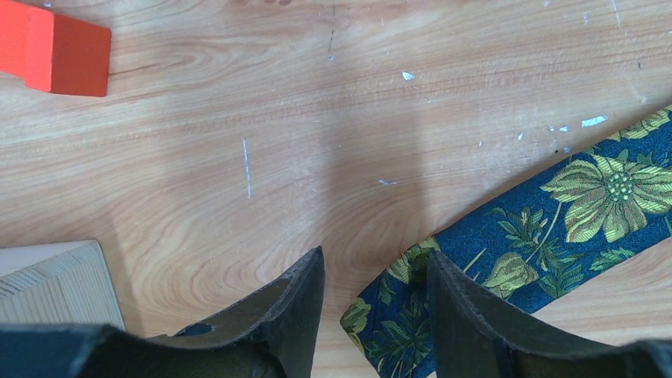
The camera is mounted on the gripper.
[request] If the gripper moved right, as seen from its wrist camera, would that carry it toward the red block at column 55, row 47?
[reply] no
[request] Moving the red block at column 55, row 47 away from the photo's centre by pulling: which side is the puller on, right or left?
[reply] left
